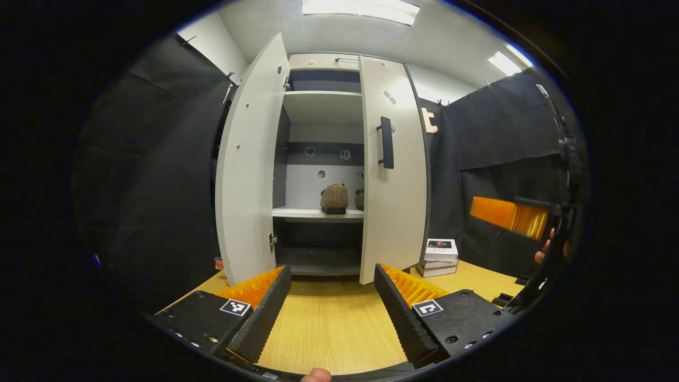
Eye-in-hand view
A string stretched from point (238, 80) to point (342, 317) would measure 177.7 centimeters.
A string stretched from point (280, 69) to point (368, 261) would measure 67.8 centimeters.
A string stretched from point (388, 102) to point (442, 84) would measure 162.7 centimeters.
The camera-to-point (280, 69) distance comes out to 38.1 centimeters.
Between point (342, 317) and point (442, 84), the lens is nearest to point (342, 317).
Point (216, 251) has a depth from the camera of 80.4 centimeters.
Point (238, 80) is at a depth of 92.6 centimeters.
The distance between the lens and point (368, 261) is 35.4 centimeters.
